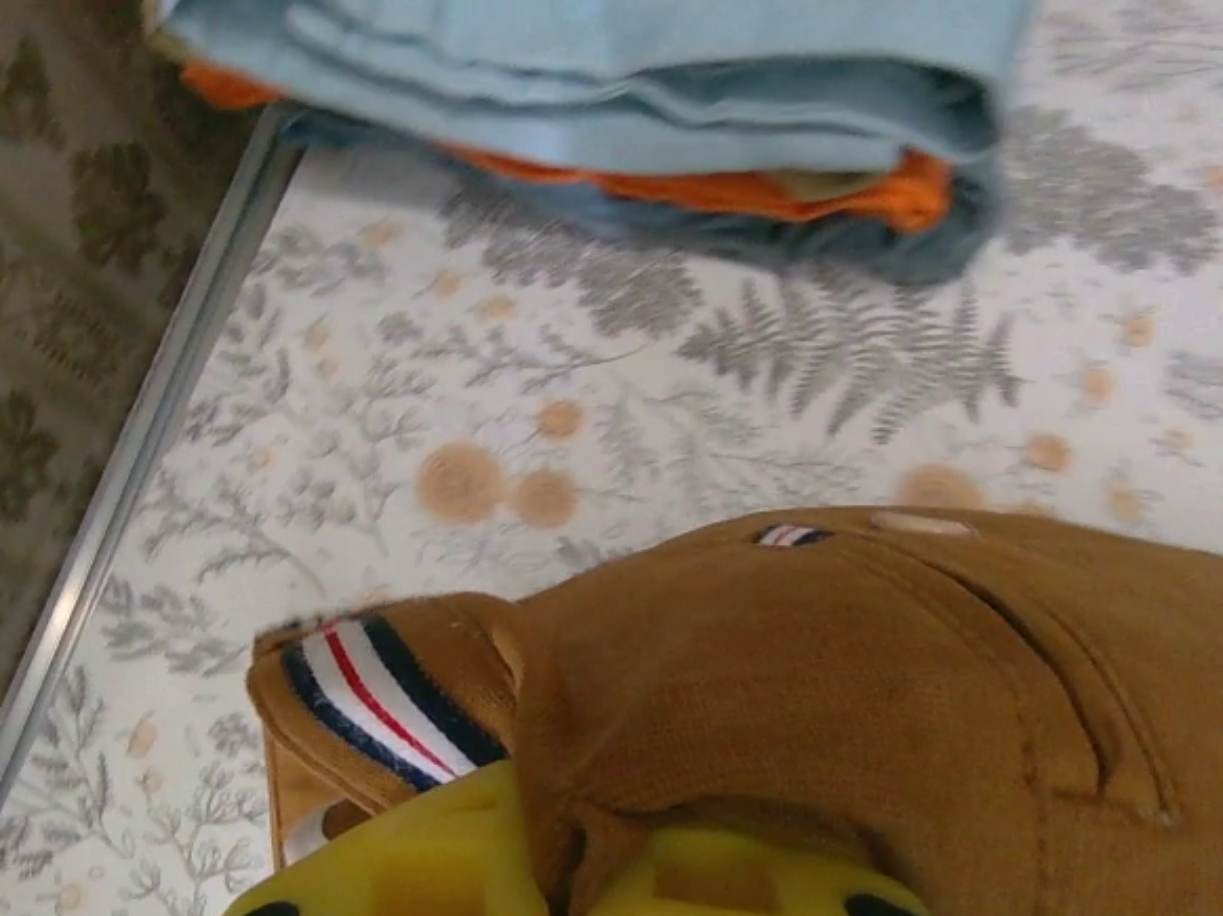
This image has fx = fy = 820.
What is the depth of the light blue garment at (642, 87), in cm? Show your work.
Actual size ≈ 27.4 cm
Edge pixels: (276, 87), (1007, 87)
Size in pixels = 1007 − 276 = 731 px
Distance from the camera = focal length × actual size ÷ size in pixels = 820 × 27.4 ÷ 731 = 30.7 cm
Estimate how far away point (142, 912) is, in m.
0.335
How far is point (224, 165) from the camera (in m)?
0.484
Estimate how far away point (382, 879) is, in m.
0.070
